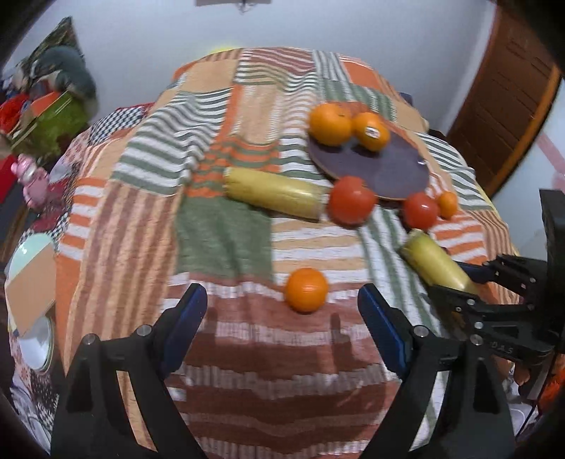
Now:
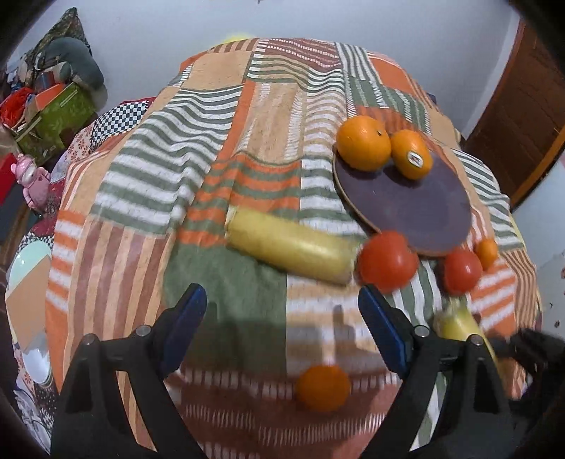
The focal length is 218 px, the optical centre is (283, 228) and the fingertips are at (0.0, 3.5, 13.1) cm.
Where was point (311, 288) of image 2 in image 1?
[291, 222]
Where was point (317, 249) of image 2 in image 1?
[294, 191]
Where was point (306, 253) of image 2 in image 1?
[286, 194]
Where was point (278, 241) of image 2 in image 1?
[264, 187]
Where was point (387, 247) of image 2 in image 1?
[347, 185]
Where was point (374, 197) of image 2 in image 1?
[340, 163]
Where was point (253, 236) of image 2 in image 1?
[246, 184]
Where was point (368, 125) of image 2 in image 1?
[331, 109]
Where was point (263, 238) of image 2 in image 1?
[253, 185]
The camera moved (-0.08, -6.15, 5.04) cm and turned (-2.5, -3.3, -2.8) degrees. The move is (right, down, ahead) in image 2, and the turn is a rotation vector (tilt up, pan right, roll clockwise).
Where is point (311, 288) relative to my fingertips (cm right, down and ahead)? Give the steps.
In image 1: (291, 222)
Lens distortion: small
Without the rotation = (291, 222) rotated by (2.5, 3.3, 2.8) degrees = (304, 213)
Shift in y = 213 - 288 = -75 px
Pixels from centre = 213 - 228 = -15 px
Depth = (focal length · move down - pixels from centre · move ahead) / shift = (218 · (-6.15) - (-15) · 5.04) / (-75) = (-1340.7 - (-75.6)) / (-75) = -1265.1 / (-75) = 16.9 cm
Right of the camera ≈ 2.2 cm
Down from the camera ≈ 4.8 cm
From the fingertips = (right, down, depth) - fingertips = (2.2, 4.8, 16.9) - (0.0, 3.5, 13.1) = (2.2, 1.3, 3.8) cm
If I closed now, would that point be between the fingertips? no
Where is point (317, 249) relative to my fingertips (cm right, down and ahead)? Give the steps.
In image 1: (294, 191)
Lens distortion: small
Without the rotation = (294, 191) rotated by (2.5, 3.3, 2.8) degrees = (309, 182)
Shift in y = 182 - 249 = -67 px
Pixels from centre = 182 - 228 = -46 px
Depth = (focal length · move down - pixels from centre · move ahead) / shift = (218 · (-6.15) - (-46) · 5.04) / (-67) = (-1340.7 - (-231.84)) / (-67) = -1108.86 / (-67) = 16.6 cm
Right of the camera = (x - centre x) · depth / focal length = (317 - 283) · 16.6 / 218 = 2.6 cm
Down from the camera = (y - centre y) · depth / focal length = (249 - 228) · 16.6 / 218 = 1.6 cm
From the fingertips = (right, down, depth) - fingertips = (2.6, 1.6, 16.6) - (0.0, 3.5, 13.1) = (2.6, -1.9, 3.5) cm
If I closed now, would that point be between the fingertips? no
